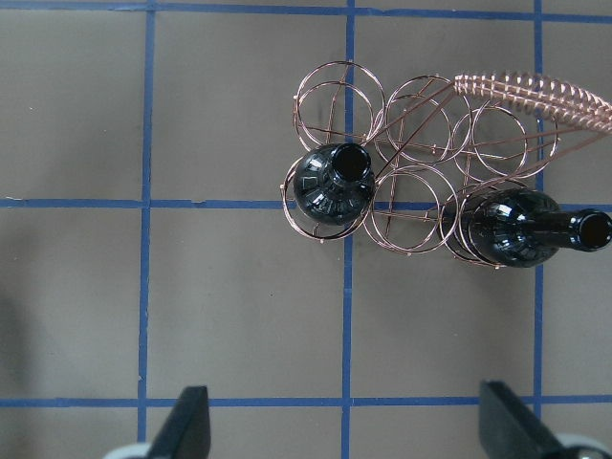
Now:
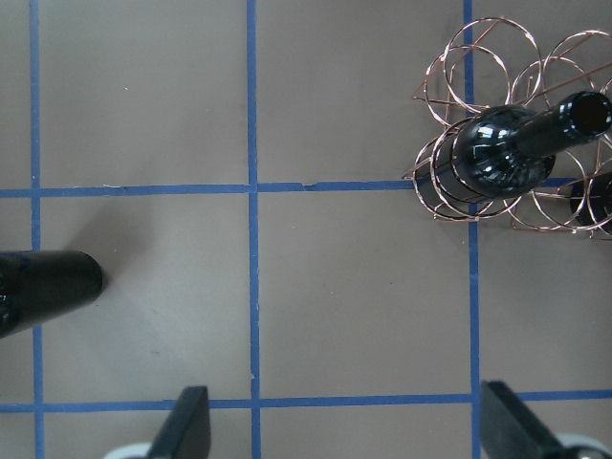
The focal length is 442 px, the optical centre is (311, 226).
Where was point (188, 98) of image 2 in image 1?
[88, 119]
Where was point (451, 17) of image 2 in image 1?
[334, 52]
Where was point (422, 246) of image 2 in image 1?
[301, 261]
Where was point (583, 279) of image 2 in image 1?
[448, 295]
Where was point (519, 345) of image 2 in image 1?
[388, 354]
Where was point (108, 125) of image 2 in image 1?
[12, 142]
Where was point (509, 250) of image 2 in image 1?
[380, 266]
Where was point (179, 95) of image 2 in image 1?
[79, 115]
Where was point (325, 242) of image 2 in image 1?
[212, 255]
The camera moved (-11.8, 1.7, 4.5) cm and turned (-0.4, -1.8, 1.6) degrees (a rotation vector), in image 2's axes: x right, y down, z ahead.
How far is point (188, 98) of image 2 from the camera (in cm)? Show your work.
Same point in image 1: (88, 119)
Lens distortion: small
With the camera's turn undone = (88, 119) rotated by (0.4, 1.8, -1.6) degrees = (102, 123)
Shift in x = 102 - 188 = -86 px
Pixels from centre = 102 - 311 = -209 px
Depth = (focal length · move right - pixels from centre · move ahead) / shift = (442 · (-11.8) - (-209) · 4.5) / (-86) = (-5215.6 - (-940.5)) / (-86) = -4275.1 / (-86) = 49.7 cm
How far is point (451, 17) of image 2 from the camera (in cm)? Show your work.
Same point in image 1: (334, 52)
Lens distortion: small
With the camera's turn undone = (334, 52) rotated by (0.4, 1.8, -1.6) degrees = (343, 47)
Shift in x = 343 - 451 = -108 px
Pixels from centre = 343 - 311 = 32 px
Depth = (focal length · move right - pixels from centre · move ahead) / shift = (442 · (-11.8) - 32 · 4.5) / (-108) = (-5215.6 - 144) / (-108) = -5359.6 / (-108) = 49.6 cm
